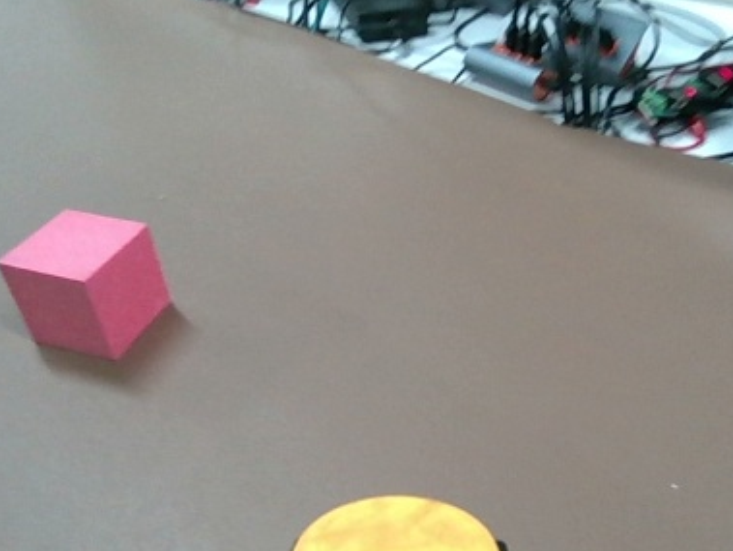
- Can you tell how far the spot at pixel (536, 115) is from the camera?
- 68.0 centimetres
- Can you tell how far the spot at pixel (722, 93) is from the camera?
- 68.7 centimetres
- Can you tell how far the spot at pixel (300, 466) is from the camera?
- 37.8 centimetres
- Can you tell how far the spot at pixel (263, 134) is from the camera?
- 67.9 centimetres
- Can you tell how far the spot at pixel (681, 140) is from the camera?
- 64.6 centimetres
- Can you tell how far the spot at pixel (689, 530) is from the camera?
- 32.7 centimetres
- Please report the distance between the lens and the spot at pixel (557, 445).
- 37.5 centimetres
